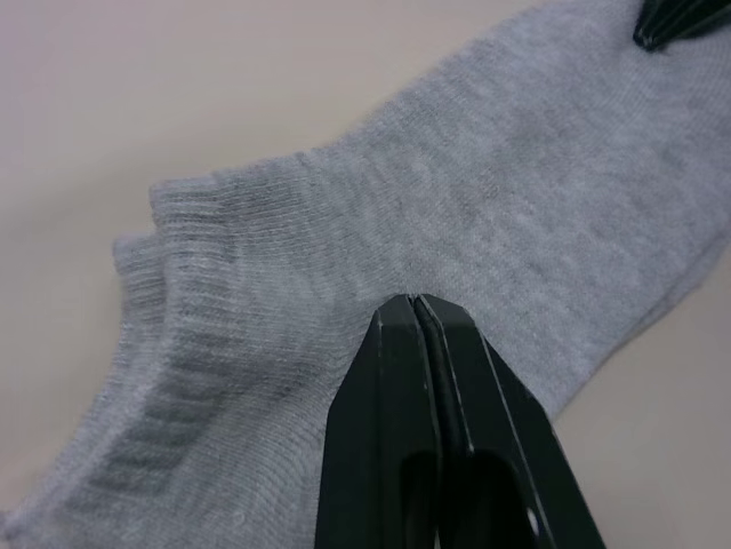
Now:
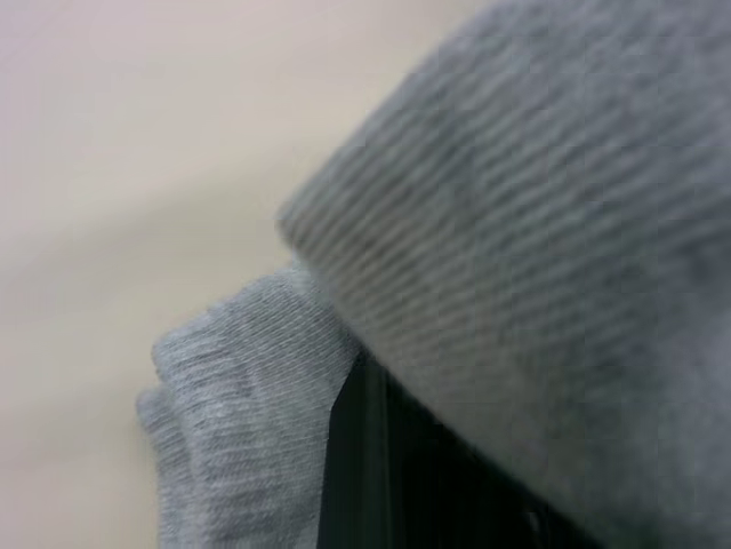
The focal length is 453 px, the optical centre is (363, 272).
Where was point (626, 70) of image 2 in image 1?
out of view
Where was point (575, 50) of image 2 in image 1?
out of view
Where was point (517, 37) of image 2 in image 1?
out of view
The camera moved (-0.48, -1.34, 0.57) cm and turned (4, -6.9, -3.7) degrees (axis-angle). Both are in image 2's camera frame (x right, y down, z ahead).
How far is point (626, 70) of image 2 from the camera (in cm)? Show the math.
Match in image 1: out of view, so can't triangulate
Depth by eye ≈ 4.8 cm
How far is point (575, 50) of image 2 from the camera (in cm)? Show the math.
Match in image 1: out of view, so can't triangulate
Depth by eye ≈ 4.9 cm
